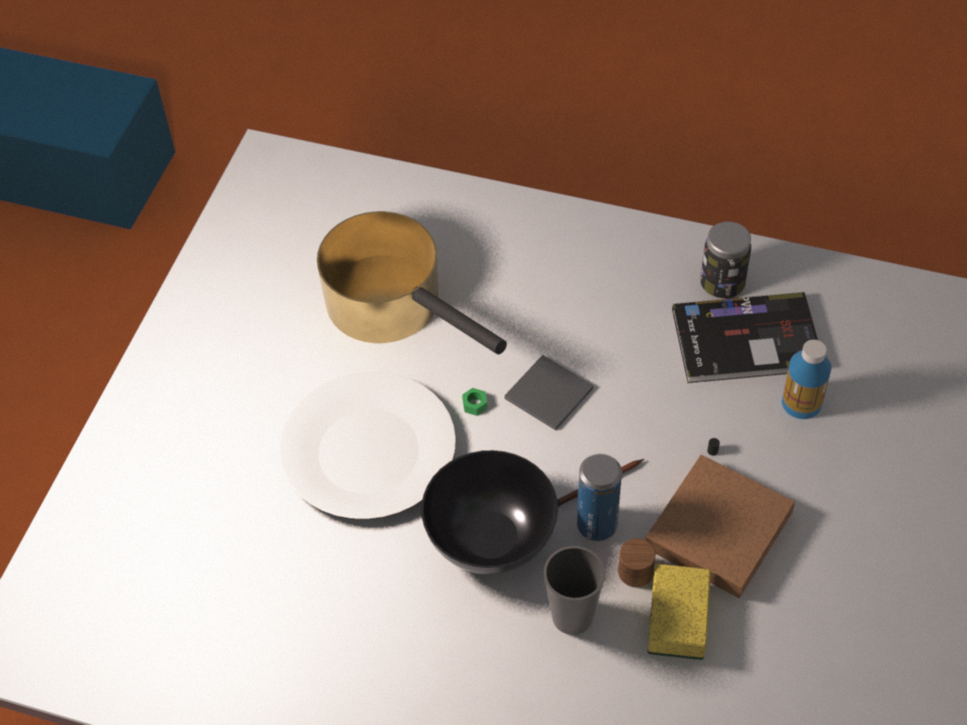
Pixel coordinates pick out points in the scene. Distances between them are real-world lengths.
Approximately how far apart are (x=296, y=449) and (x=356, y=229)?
356 millimetres

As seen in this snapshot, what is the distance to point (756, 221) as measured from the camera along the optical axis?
11.375ft

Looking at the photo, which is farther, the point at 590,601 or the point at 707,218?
the point at 707,218

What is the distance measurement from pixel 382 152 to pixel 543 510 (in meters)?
1.760

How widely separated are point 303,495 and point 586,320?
49.0 cm

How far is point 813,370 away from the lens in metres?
2.066

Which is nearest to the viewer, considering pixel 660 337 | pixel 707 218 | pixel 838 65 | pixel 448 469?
pixel 448 469

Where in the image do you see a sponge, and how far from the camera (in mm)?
(679,611), 1929 mm

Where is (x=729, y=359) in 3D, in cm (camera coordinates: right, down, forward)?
(34.3, -0.4, 218.6)

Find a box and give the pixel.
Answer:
(720, 524)

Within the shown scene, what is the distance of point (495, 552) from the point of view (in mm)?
2026

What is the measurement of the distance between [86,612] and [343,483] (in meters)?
0.368

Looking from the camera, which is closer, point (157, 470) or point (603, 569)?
point (603, 569)

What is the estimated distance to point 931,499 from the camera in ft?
6.764

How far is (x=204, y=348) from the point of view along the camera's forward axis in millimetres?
2240

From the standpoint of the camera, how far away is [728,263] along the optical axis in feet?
7.221

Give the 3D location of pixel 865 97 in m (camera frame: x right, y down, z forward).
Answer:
(0.897, -0.624, 3.690)

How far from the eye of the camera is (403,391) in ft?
7.104

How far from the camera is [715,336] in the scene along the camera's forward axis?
7.253ft
